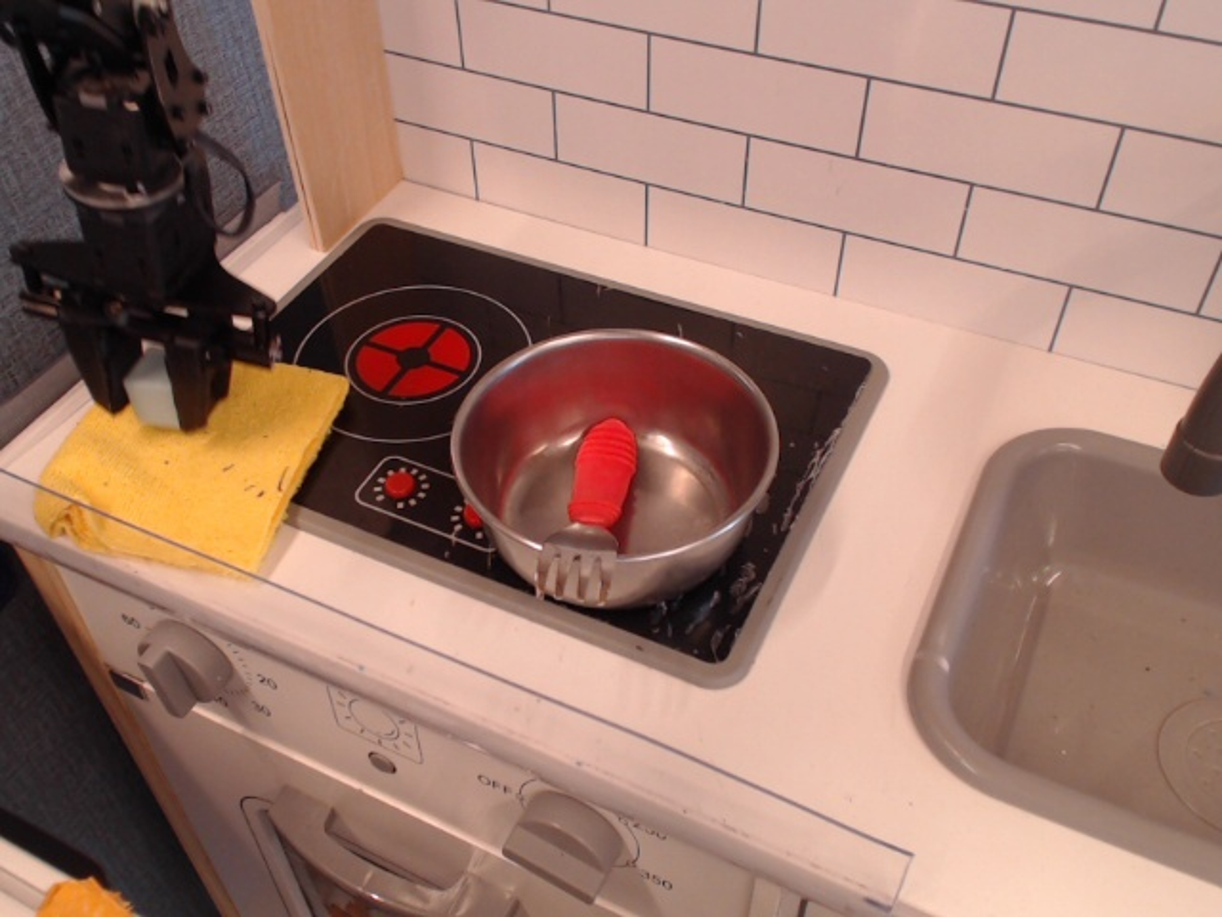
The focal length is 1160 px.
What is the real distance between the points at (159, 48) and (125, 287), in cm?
9.8
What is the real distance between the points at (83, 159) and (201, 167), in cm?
5.0
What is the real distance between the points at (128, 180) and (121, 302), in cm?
5.3
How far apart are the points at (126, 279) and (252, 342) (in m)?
0.050
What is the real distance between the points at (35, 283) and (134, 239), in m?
0.066
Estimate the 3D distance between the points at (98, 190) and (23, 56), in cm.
4.8
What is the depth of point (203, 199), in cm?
44.2
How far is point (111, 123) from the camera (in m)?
0.381
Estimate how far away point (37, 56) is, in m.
0.373
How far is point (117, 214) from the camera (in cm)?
39.6
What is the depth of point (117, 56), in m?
0.397
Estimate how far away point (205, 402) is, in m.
0.460
